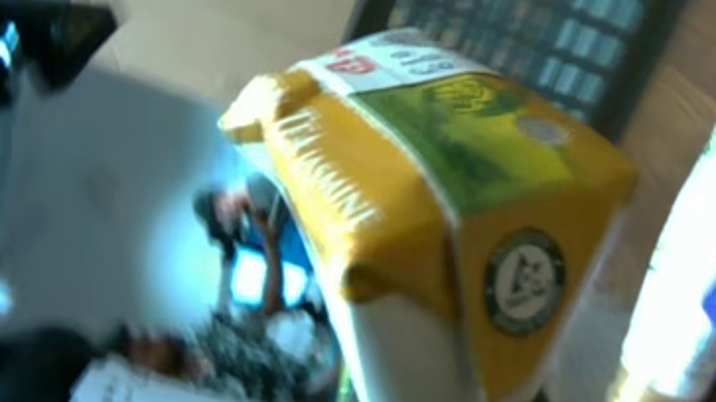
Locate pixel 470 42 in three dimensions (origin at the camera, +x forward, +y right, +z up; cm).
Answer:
(53.6, 9.7, 13.7)

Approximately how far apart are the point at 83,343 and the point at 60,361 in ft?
0.07

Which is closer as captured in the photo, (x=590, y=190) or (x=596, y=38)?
(x=590, y=190)

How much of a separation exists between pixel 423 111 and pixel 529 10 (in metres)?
0.50

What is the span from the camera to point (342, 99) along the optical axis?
7.9 cm

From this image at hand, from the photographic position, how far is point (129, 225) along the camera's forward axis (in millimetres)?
3610

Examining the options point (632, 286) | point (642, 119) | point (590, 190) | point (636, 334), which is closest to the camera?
point (590, 190)

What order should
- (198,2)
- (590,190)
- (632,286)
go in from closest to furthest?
(590,190) → (632,286) → (198,2)

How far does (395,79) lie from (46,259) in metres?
4.02

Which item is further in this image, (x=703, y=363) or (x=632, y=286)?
(x=632, y=286)

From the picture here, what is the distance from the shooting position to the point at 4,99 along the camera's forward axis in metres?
0.43

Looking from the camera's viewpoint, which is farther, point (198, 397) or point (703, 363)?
point (198, 397)

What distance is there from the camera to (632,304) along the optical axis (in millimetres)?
446

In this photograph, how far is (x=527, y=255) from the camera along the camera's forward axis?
0.06m

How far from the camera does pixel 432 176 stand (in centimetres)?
6.2

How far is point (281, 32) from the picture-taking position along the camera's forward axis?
1.14m

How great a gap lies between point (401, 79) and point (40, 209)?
3877mm

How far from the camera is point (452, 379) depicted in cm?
6.2

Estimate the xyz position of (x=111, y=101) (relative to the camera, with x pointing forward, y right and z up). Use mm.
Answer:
(3339, -1204, 501)

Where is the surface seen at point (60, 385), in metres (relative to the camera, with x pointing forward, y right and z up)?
(0.519, -0.219, -0.136)

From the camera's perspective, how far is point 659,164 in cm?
47.2

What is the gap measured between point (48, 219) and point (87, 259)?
0.29m

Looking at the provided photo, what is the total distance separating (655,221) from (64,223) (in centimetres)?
362.4
